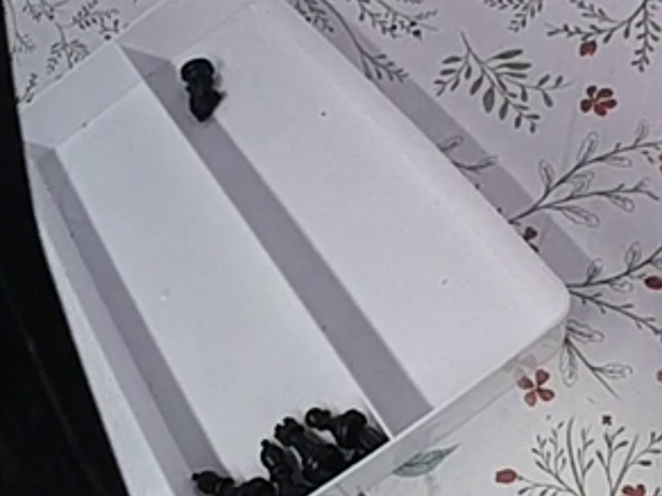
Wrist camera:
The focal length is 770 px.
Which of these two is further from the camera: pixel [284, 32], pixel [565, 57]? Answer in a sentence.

That would be pixel [284, 32].

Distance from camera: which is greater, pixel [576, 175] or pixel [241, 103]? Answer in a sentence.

It would be pixel [241, 103].

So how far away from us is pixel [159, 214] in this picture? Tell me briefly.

Close to 374 millimetres.

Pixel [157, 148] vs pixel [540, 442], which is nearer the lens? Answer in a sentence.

It's pixel [540, 442].

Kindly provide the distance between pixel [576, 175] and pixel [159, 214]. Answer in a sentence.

The distance is about 197 millimetres.

